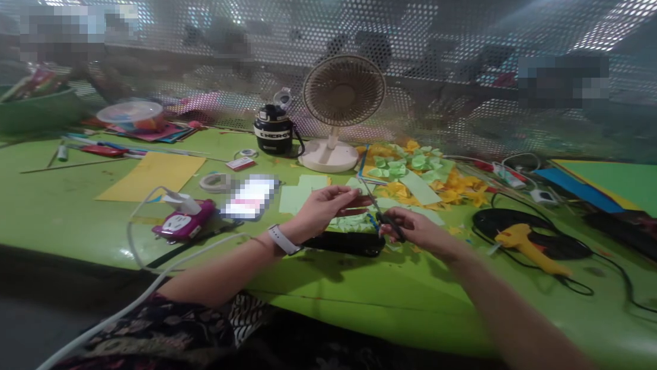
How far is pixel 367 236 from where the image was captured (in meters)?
0.38

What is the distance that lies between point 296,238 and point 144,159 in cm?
54.8

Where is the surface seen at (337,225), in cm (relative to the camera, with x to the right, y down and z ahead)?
(1.8, 11.3, 38.8)

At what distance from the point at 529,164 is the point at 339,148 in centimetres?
68.2

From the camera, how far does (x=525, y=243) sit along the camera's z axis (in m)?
0.38

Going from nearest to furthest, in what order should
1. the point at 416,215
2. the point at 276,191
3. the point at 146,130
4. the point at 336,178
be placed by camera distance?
the point at 416,215 < the point at 276,191 < the point at 336,178 < the point at 146,130

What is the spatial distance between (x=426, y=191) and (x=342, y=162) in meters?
0.25

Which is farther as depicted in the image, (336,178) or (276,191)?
(336,178)

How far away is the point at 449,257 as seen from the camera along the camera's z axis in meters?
0.26

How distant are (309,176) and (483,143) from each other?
2.524ft

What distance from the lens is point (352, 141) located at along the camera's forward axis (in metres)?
0.69

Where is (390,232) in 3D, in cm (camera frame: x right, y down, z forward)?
(8.3, 8.5, 25.5)

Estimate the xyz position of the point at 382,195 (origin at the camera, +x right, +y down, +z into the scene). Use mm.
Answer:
(143, 37, 496)

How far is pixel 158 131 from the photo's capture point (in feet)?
2.01

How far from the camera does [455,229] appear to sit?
1.393 feet

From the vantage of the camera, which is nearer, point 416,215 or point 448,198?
point 416,215

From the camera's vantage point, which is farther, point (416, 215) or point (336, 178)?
point (336, 178)

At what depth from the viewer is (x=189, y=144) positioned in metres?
0.58

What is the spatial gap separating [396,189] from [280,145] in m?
0.37

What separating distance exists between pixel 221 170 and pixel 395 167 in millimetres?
491

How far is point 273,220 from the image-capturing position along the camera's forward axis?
0.38 m

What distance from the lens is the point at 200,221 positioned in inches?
13.23

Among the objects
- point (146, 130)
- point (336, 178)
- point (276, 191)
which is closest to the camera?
point (276, 191)
